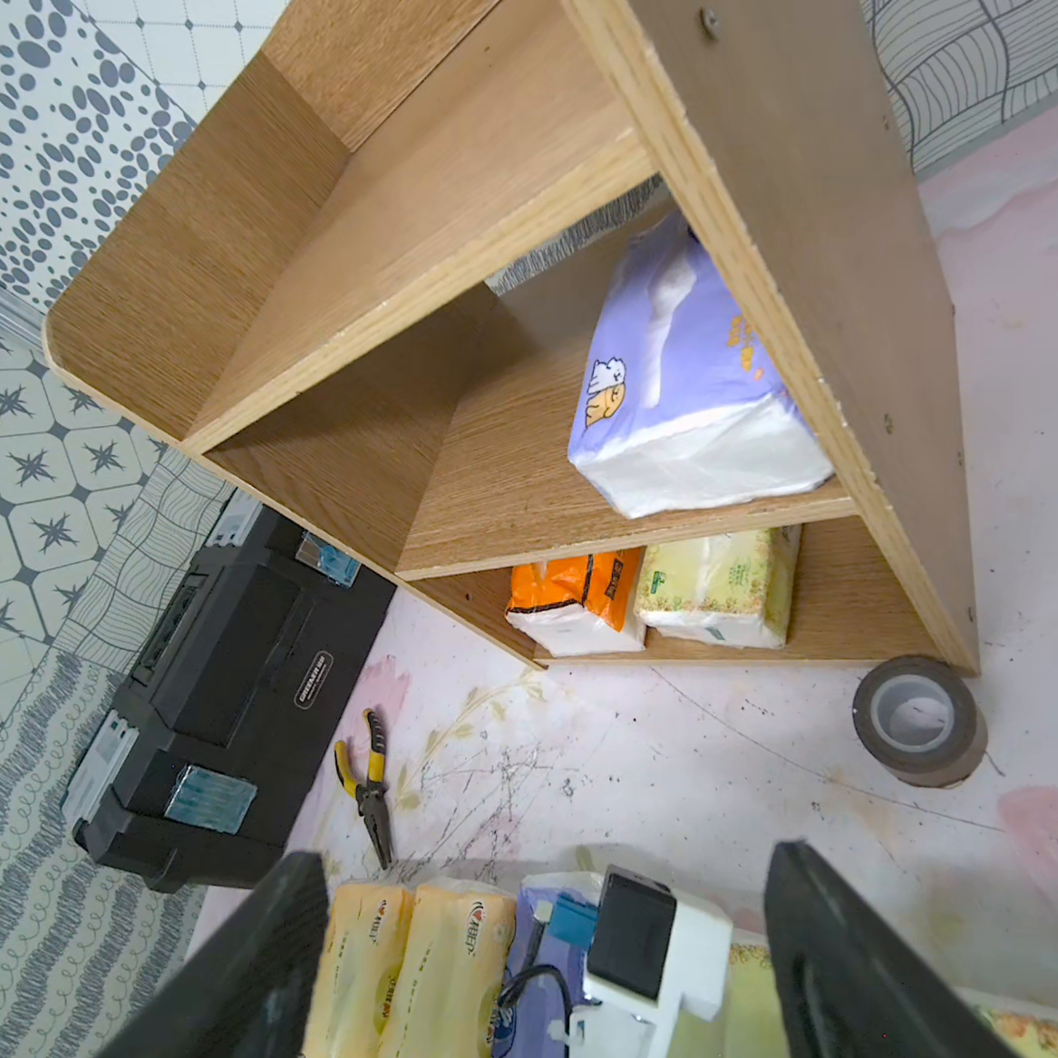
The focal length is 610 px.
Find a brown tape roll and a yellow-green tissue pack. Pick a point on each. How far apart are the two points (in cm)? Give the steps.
Brown tape roll: at (914, 712), depth ≈ 31.6 cm
Yellow-green tissue pack: at (714, 583), depth ≈ 38.2 cm
Gap across the image ≈ 10.2 cm
Depth gap = 38.2 - 31.6 = 6.6 cm
Total distance = √(gap across the image² + depth gap²) = √(10.2² + 6.6²) = 12.1 cm
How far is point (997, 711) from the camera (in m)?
0.311
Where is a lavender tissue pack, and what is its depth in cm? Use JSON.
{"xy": [690, 432], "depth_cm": 22.2}
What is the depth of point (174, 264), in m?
0.347
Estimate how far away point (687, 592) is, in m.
0.392
